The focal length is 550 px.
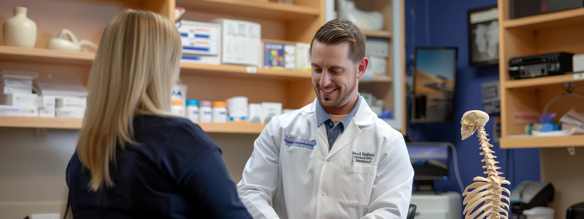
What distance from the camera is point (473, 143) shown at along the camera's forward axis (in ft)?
13.6

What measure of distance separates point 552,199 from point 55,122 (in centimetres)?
300

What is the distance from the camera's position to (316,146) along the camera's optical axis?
191 centimetres

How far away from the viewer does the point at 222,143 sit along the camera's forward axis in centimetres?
373

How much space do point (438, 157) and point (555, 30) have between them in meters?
1.13

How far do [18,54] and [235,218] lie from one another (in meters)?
2.24

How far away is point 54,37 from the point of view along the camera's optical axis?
3242 millimetres

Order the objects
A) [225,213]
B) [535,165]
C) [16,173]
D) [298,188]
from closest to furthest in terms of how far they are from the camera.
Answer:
[225,213], [298,188], [16,173], [535,165]

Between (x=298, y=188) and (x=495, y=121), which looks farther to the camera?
(x=495, y=121)

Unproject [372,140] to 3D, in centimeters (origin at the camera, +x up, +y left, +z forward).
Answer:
(-11, -28, 190)

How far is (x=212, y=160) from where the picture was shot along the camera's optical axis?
1150 mm

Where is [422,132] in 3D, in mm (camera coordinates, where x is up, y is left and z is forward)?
(-190, -1066, 4477)

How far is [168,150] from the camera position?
1130mm

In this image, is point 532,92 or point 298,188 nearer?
point 298,188

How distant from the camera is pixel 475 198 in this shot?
1761 mm

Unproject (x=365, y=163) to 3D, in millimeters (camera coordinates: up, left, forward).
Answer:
(-181, -247, 1857)

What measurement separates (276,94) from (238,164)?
22.4 inches

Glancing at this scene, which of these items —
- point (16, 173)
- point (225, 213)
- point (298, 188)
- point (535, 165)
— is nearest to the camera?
point (225, 213)

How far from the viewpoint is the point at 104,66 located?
1172 millimetres

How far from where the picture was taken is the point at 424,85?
162 inches

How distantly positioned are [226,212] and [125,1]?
264 cm

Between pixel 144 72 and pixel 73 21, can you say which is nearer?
pixel 144 72

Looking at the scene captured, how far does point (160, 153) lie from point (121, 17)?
0.31 meters
